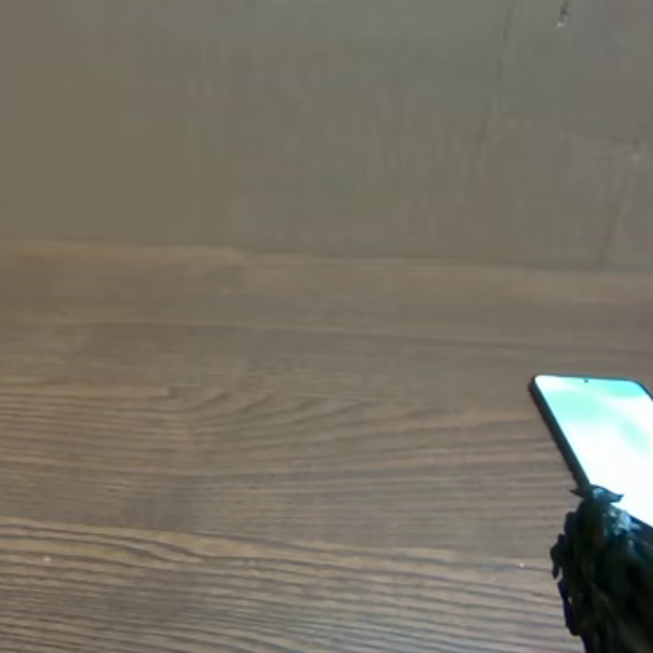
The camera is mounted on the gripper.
In the gripper's forward direction, the gap from the tips to the phone near <630, 454> measures 20.8 centimeters.
In this image, the phone near <630, 454> sits on the gripper's right.
